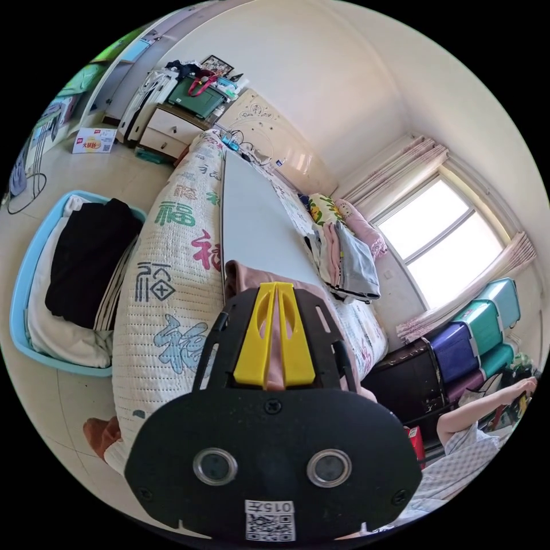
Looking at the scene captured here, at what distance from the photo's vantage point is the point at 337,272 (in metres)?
0.73

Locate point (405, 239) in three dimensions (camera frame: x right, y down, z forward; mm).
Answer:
(1771, -574, 1757)

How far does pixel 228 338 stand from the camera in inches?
3.02

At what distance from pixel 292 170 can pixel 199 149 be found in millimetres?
1689

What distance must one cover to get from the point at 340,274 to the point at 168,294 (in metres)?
0.70

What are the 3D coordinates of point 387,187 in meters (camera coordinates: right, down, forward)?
(1.528, -1.303, 1.695)

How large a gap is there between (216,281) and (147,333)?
15.6cm

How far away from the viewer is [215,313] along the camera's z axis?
0.819 ft

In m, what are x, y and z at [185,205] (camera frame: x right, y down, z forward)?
(-0.235, -0.194, 0.347)

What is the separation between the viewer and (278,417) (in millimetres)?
42

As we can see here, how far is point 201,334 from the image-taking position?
210 mm

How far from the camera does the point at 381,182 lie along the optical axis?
1.74 meters

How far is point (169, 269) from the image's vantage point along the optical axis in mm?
230

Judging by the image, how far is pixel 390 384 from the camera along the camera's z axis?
89.4cm

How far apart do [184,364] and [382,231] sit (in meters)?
2.65

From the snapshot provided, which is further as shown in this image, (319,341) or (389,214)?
(389,214)

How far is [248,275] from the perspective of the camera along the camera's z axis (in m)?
0.27

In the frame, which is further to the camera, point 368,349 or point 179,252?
point 368,349

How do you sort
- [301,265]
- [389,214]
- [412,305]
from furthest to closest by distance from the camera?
1. [389,214]
2. [412,305]
3. [301,265]

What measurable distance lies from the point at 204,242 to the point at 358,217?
5.926 ft

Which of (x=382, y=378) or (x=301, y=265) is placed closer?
(x=301, y=265)

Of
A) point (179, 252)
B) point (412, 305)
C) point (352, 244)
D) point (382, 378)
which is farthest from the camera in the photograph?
point (412, 305)

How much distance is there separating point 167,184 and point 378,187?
2489mm
